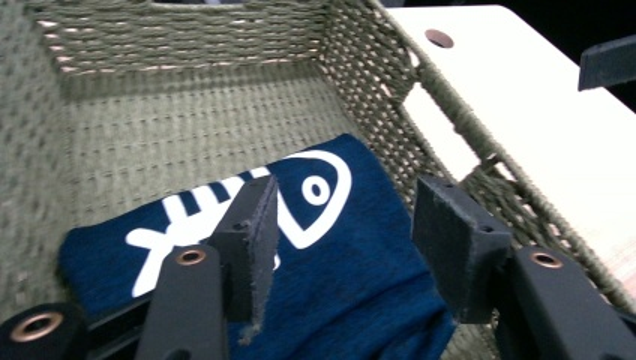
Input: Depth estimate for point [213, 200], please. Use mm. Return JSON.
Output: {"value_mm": 203}
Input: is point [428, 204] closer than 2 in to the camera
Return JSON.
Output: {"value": false}
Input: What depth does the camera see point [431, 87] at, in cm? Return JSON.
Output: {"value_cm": 23.2}
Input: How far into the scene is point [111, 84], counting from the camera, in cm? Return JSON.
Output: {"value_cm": 30.5}
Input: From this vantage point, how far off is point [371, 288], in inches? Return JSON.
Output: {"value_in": 7.8}
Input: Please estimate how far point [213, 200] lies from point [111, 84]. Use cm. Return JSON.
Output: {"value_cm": 19.4}
